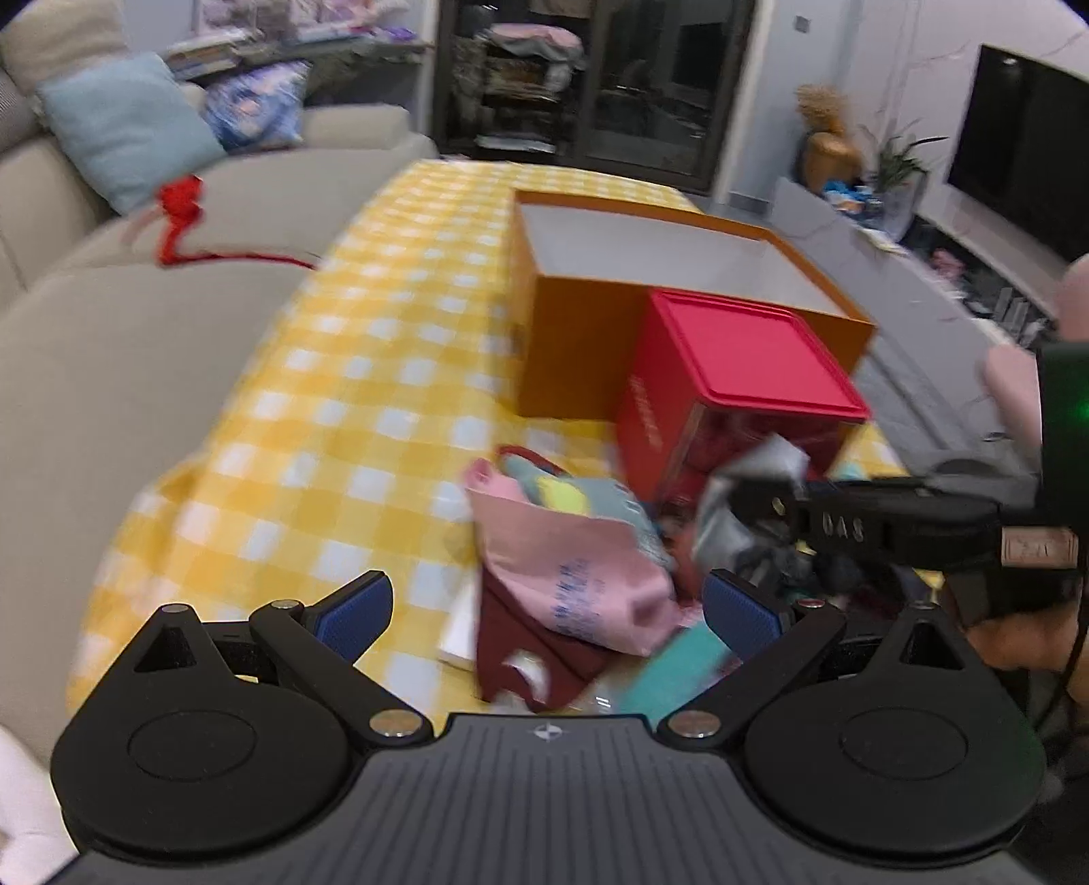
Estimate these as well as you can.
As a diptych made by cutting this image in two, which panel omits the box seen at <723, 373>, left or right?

Left

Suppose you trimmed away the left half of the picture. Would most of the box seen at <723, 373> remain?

Yes

